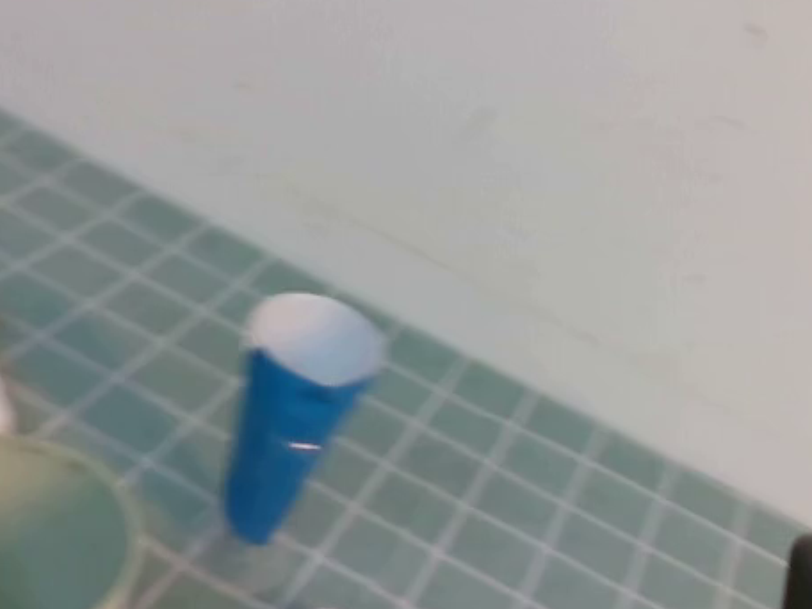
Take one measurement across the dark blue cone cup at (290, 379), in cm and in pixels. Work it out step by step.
Real span ≈ 9.2 cm
Endpoints: (226, 481), (340, 302)
Apparent span = √((340 - 226)² + (481 - 302)²) = 212 px
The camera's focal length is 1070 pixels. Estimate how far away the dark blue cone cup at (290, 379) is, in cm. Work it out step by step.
Distance from the camera = focal length · real span / apparent span = 1070 · 9.2 / 212 = 46.4 cm
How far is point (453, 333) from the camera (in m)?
0.693
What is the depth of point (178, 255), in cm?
67.5
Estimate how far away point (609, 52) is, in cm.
58.0
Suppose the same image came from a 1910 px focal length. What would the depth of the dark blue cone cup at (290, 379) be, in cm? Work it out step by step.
Distance from the camera = focal length · real span / apparent span = 1910 · 9.2 / 212 = 82.9 cm
